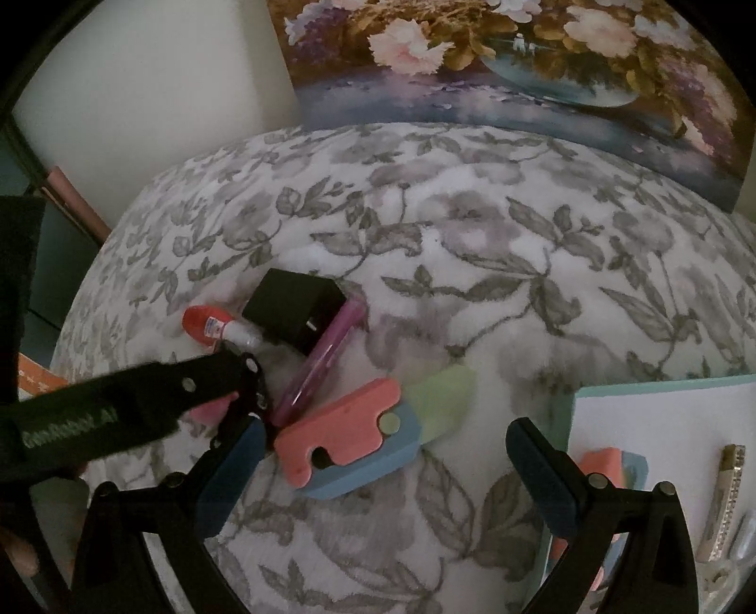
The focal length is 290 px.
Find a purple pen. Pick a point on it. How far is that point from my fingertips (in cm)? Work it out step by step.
Where the fingertips would meet: pixel (385, 412), depth ≈ 12.9 cm
Purple pen: pixel (295, 399), depth ≈ 14.4 cm
Forward = object depth − fingertip depth = 14.4 − 12.9 = 1.5 cm
Right of the fingertips ≈ -4.6 cm
Down from the fingertips ≈ -0.2 cm
Straight-line distance = √(forward² + right² + down²) = √(1.5² + (-4.6)² + (-0.2)²) = 4.8 cm
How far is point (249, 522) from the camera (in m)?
0.132
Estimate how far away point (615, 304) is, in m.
0.137
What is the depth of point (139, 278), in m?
0.265
